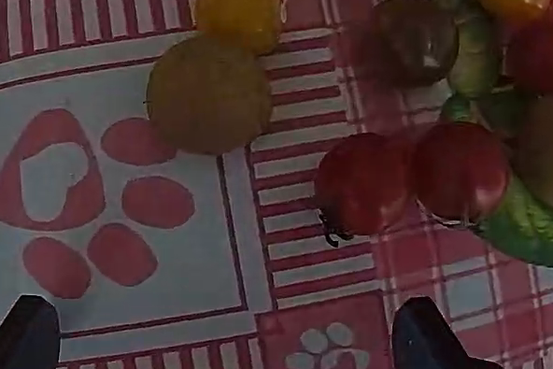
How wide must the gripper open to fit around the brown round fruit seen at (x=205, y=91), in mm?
26 mm
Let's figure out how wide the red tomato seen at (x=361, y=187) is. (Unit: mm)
20 mm
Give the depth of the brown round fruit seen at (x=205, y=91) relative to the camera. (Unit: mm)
118 mm
